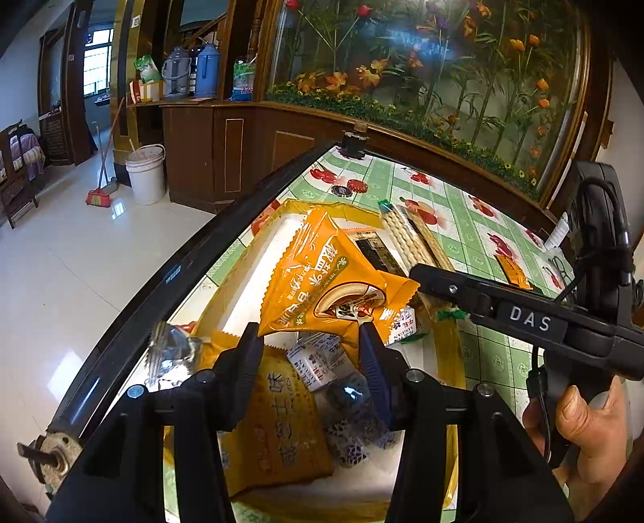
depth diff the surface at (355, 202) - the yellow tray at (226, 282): 212 mm.
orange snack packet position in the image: (322, 282)
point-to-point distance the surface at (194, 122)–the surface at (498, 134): 1732 mm.
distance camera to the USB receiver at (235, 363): USB receiver not found.
